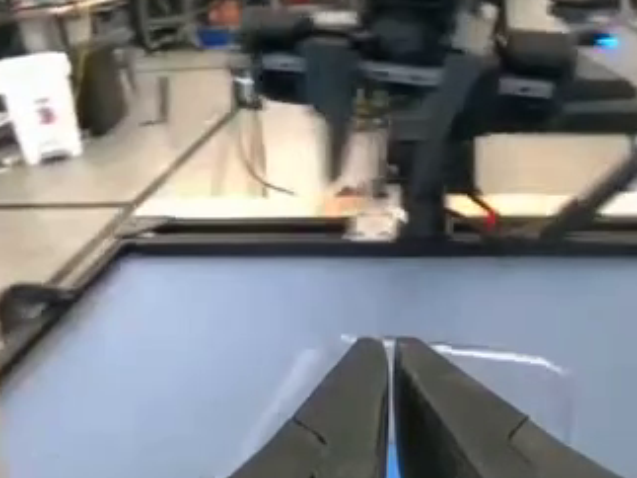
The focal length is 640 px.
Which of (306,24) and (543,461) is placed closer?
(543,461)

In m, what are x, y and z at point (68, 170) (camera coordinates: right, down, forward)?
(-1.517, -0.411, 3.908)

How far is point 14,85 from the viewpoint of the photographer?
156.37 inches

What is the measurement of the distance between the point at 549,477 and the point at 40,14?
17.439 feet

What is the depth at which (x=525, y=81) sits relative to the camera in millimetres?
345

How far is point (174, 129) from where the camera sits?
14.831 feet

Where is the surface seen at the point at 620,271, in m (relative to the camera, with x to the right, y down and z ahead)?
(0.309, 0.033, 0.645)

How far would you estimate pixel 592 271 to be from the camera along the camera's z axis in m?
0.650

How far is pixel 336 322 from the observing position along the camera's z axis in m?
0.608

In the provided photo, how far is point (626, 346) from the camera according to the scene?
0.536 metres

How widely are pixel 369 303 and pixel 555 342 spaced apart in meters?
0.180

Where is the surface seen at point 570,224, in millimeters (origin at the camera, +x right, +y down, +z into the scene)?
(270, -16, 678)

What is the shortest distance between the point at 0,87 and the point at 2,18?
97.6cm

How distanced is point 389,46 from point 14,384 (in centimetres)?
44.0

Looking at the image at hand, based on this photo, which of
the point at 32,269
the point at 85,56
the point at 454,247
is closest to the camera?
the point at 454,247

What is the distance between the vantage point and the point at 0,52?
4.746 meters

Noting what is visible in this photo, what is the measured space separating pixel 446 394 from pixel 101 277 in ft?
2.286

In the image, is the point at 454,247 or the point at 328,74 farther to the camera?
the point at 454,247

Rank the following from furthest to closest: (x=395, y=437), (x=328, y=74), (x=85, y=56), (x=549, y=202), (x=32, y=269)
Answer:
(x=85, y=56), (x=32, y=269), (x=549, y=202), (x=328, y=74), (x=395, y=437)

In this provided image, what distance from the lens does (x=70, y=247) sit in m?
2.924

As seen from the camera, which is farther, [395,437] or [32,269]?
[32,269]

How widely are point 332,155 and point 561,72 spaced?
0.128 metres

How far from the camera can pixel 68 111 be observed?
4121 mm
